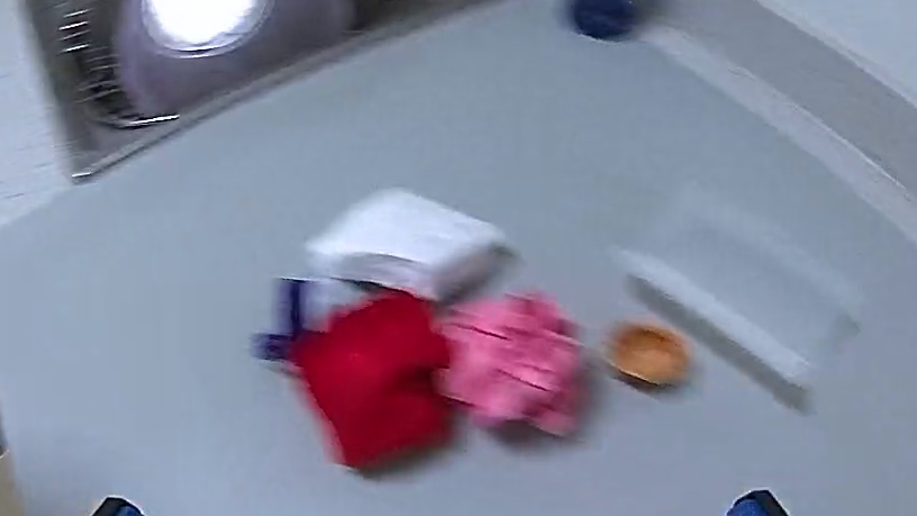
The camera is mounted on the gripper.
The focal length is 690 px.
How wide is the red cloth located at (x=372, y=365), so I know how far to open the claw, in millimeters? The red cloth located at (x=372, y=365): about 58 millimeters.
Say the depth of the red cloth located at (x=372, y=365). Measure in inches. About 10.5 inches from the camera.
